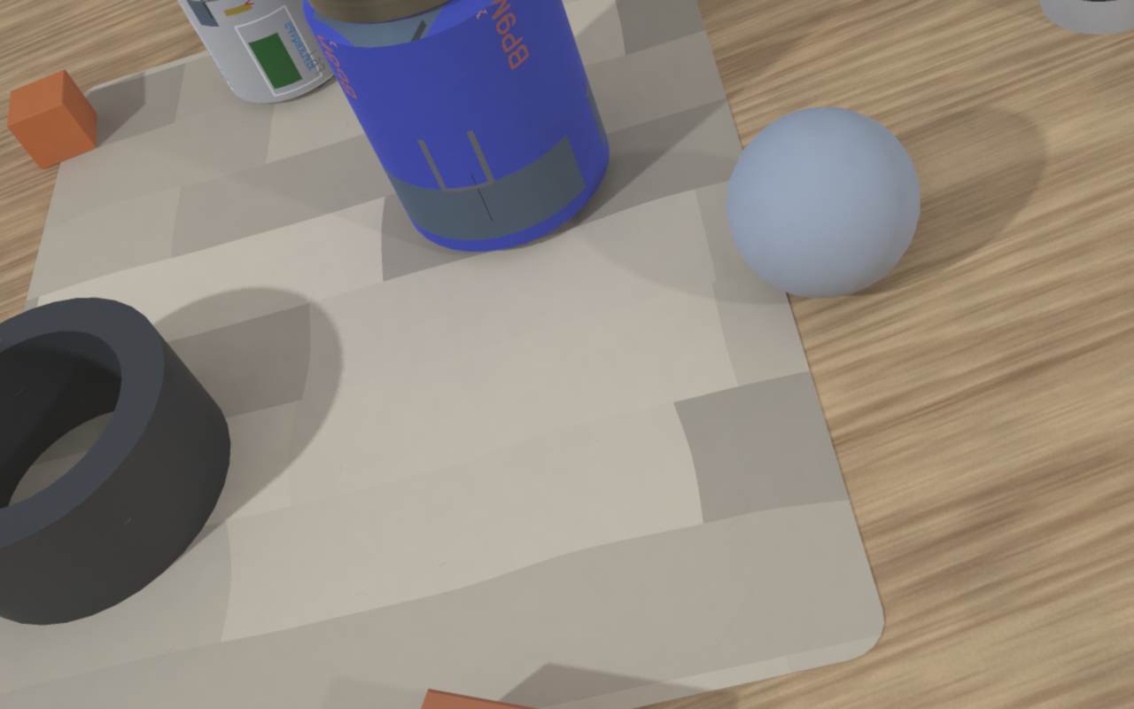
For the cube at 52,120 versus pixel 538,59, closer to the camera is pixel 538,59.
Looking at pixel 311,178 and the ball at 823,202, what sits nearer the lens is the ball at 823,202.
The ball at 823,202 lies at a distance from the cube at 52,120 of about 38.9 cm.
